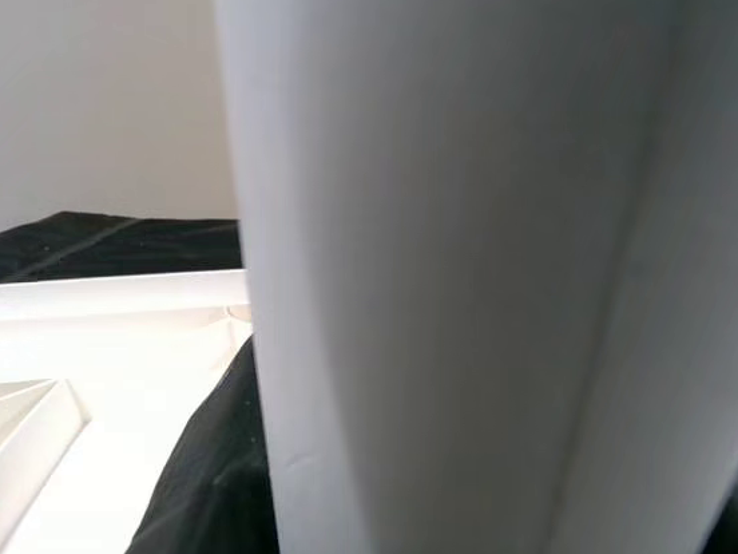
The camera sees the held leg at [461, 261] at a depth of 4.9 centimeters.
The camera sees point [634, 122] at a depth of 4.3 centimeters.
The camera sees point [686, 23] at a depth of 4.1 centimeters.
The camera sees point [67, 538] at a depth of 23.8 centimeters.
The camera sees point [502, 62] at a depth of 4.3 centimeters.
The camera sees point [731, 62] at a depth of 4.2 centimeters.
